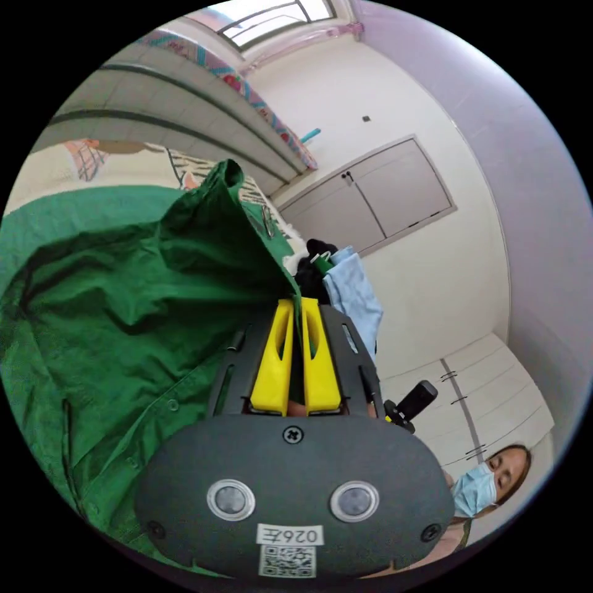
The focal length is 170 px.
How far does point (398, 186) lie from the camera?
1.738 meters

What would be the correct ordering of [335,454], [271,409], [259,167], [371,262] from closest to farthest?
[335,454] → [271,409] → [259,167] → [371,262]

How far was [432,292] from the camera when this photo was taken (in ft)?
6.765

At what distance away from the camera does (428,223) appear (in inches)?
70.89

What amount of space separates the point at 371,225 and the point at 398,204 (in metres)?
0.488

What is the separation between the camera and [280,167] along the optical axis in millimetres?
1638

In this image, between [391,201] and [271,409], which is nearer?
[271,409]

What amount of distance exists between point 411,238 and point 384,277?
65.8 cm

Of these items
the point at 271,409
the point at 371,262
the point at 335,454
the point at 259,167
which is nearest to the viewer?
the point at 335,454

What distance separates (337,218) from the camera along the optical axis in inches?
84.70

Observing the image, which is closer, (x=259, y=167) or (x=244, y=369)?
(x=244, y=369)

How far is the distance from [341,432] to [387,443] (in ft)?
0.056

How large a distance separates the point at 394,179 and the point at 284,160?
1.416 meters

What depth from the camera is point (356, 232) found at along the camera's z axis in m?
2.159

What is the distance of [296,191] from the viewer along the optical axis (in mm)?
2120

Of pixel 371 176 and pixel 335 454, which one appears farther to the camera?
pixel 371 176

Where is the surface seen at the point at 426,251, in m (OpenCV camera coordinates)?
(1.735, -0.680, 1.916)

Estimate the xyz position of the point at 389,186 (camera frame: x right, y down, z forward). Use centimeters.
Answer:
(118.5, -150.6, 177.8)

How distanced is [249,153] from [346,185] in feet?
4.346

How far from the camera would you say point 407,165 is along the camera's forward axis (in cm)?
157.7

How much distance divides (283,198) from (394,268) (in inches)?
71.59

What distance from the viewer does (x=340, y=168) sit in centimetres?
185.3

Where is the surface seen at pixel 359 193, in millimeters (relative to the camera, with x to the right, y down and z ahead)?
(796, -1420, 1938)
